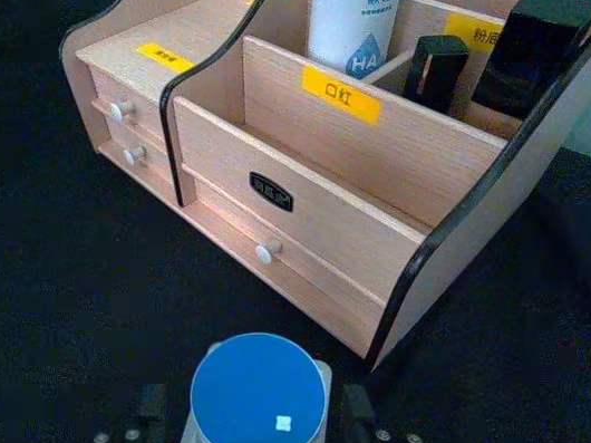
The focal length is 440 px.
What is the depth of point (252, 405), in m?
0.163
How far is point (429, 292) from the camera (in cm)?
21.6
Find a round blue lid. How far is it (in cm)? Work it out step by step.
Pixel: (258, 398)
Edge pixels: (192, 398), (325, 398)
Apparent size = 325 - 192 = 133 px
Real size ≈ 5.0 cm
Depth = focal length · real size / apparent size = 440 · 5.0 / 133 = 16.5 cm
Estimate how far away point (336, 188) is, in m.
0.192
